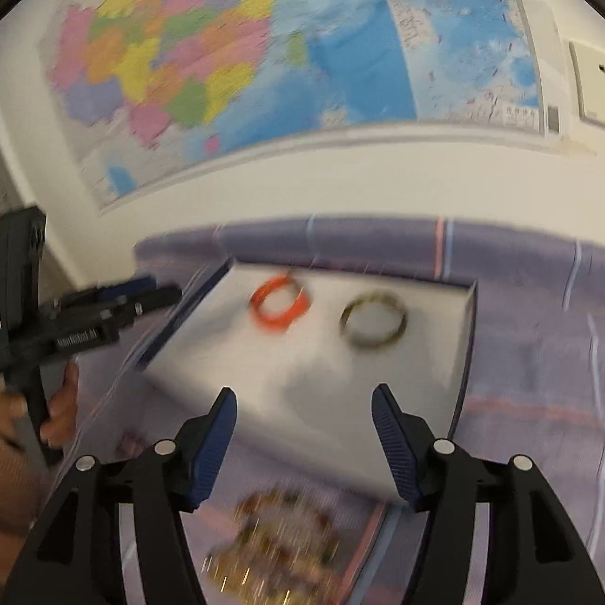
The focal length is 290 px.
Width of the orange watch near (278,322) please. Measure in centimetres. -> 5.9
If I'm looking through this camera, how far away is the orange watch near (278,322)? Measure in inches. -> 10.9
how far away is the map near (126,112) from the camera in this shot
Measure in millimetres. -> 327
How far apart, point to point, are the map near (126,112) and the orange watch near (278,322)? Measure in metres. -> 0.471
